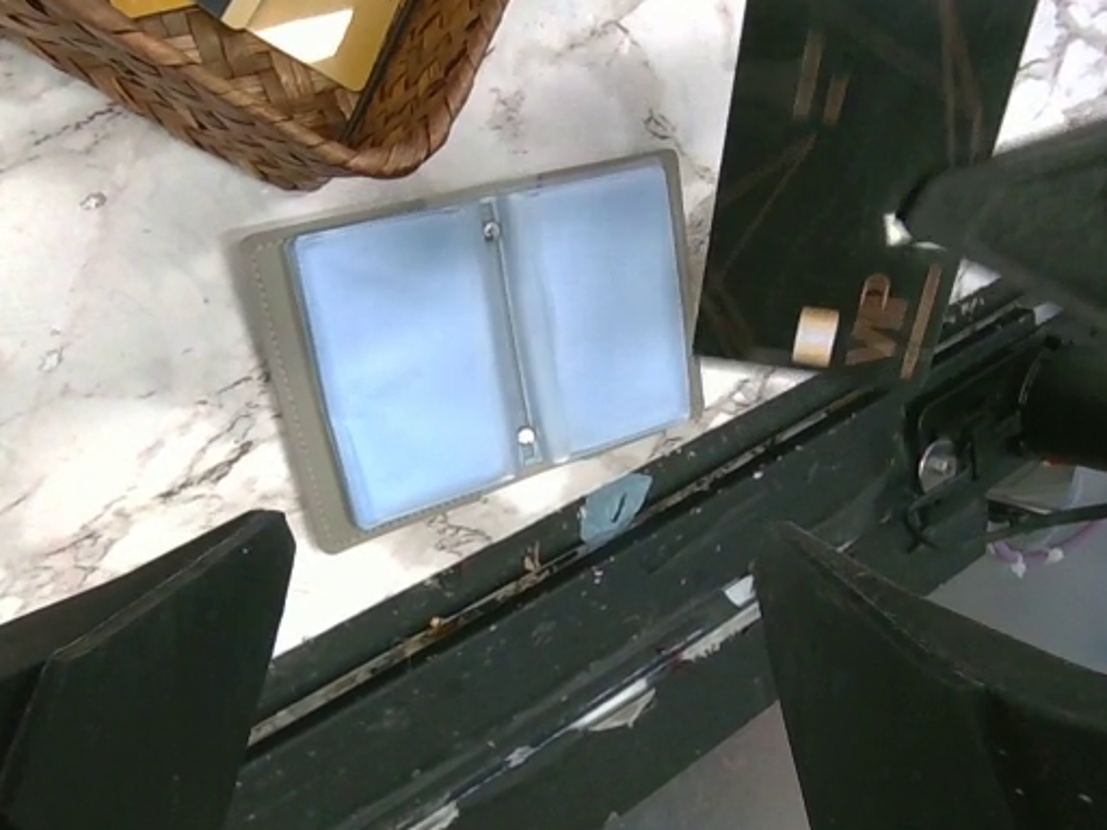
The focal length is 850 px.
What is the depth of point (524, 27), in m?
0.272
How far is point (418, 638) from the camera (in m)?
0.316
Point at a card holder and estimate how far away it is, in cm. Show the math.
Position in the image: (474, 340)
Opposite edges: (456, 198), (512, 477)
Apparent size = √((512 - 456)² + (477 - 198)²) = 285 px
Physical size ≈ 9.6 cm
Distance = focal length · physical size / apparent size = 850 · 9.6 / 285 = 28.6 cm
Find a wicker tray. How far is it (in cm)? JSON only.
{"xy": [225, 91], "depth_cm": 16.1}
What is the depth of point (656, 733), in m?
0.378
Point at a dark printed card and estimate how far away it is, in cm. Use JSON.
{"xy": [874, 78], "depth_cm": 16.8}
